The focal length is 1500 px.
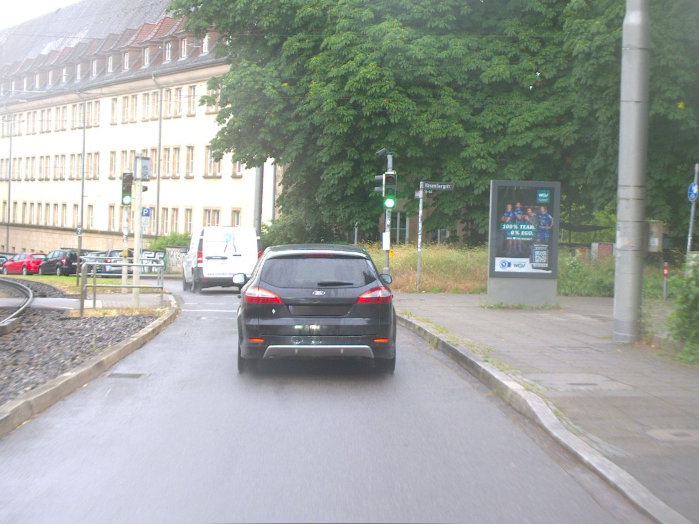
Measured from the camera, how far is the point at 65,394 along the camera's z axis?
13594 mm

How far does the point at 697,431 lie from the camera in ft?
37.7

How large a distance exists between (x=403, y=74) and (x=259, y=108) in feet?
24.0

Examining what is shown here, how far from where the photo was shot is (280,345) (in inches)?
623

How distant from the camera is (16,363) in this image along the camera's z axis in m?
16.9

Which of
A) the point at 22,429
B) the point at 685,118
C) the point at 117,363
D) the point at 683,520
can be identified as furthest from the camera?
the point at 685,118

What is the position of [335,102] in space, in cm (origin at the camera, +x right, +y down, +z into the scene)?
(-47, -535, 5051)

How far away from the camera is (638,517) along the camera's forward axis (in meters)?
8.40

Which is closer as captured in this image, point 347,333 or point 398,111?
point 347,333

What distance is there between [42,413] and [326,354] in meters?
4.18

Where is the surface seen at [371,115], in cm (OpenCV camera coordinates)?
(74, -494, 5080)

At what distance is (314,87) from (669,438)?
145 feet

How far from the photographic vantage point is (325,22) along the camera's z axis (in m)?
54.6

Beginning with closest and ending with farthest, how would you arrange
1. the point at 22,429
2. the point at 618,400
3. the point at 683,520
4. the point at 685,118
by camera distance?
the point at 683,520, the point at 22,429, the point at 618,400, the point at 685,118

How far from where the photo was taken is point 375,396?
14.4 m

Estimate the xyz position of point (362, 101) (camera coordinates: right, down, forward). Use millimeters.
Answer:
(434, -5370, 50334)

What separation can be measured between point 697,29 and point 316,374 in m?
28.8

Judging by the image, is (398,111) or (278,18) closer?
(398,111)

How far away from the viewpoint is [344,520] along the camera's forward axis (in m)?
8.04

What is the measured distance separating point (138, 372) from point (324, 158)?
126 feet

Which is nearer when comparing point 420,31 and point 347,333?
point 347,333

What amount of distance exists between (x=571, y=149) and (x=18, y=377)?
36069 millimetres

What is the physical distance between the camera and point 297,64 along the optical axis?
5481cm
